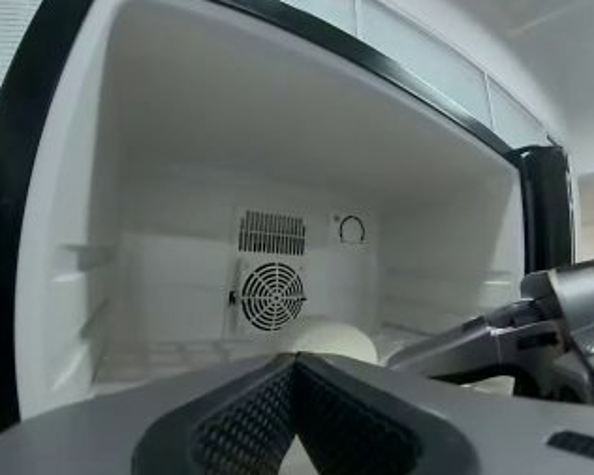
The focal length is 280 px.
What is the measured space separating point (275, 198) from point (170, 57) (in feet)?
0.738

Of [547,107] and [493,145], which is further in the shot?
[547,107]

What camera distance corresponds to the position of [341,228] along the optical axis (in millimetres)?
380

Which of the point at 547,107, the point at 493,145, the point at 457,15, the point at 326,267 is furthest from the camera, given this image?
the point at 547,107

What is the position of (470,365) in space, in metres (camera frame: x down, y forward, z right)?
(0.068, 0.129, 0.090)

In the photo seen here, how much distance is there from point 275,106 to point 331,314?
278 millimetres

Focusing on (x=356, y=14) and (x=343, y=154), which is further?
(x=356, y=14)

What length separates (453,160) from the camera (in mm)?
229

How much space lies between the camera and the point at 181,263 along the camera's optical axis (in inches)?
10.87

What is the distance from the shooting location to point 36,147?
6.7 cm

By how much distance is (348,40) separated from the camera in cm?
13.2

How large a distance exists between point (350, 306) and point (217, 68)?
33.1 cm

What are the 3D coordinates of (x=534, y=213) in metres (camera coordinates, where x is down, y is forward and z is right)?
(-0.022, 0.240, 0.243)

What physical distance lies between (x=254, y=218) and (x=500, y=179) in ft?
0.889

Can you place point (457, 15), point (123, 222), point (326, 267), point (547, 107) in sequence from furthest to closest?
point (547, 107)
point (457, 15)
point (326, 267)
point (123, 222)

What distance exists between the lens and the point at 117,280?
244 mm

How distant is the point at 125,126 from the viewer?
6.60 inches

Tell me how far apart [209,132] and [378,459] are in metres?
0.202

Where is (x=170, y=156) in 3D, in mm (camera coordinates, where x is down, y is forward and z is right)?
(-73, 239, -116)

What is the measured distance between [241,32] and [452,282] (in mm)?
319

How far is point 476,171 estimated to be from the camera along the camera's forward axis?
24.7 cm

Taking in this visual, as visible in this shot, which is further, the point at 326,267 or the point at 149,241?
the point at 326,267

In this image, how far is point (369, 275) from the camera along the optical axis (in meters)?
0.400
